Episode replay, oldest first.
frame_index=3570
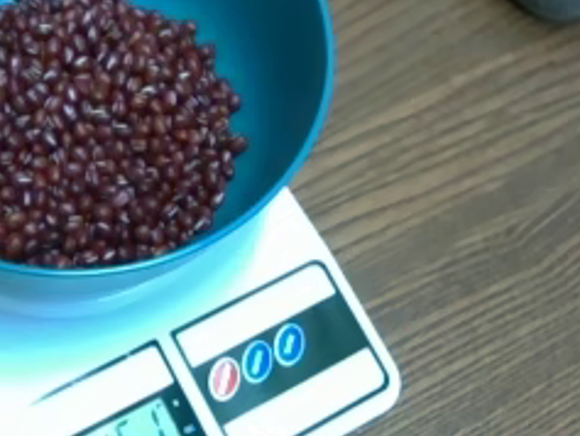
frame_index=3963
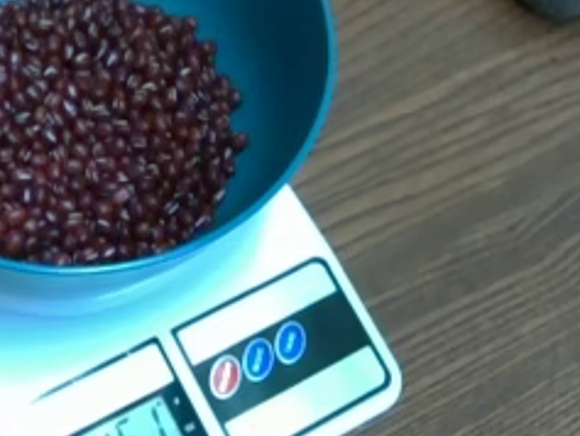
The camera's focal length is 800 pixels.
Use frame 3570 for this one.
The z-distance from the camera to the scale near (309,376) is 12 inches.
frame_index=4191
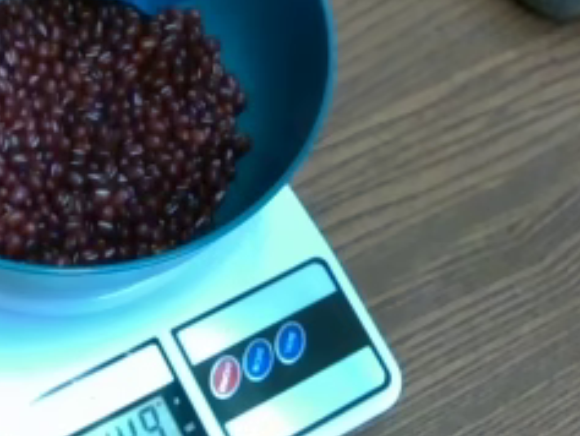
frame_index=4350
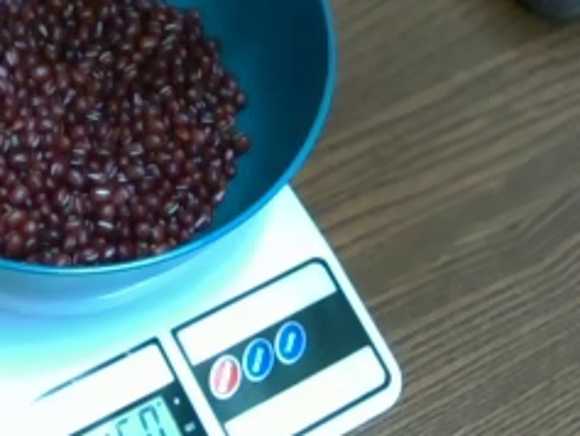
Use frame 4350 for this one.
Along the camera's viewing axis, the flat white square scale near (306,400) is 12 inches out.
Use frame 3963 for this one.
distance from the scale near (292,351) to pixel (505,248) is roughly 5 inches
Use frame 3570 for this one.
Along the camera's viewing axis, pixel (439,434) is 13 inches out.
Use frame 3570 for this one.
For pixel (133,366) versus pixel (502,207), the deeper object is pixel (502,207).
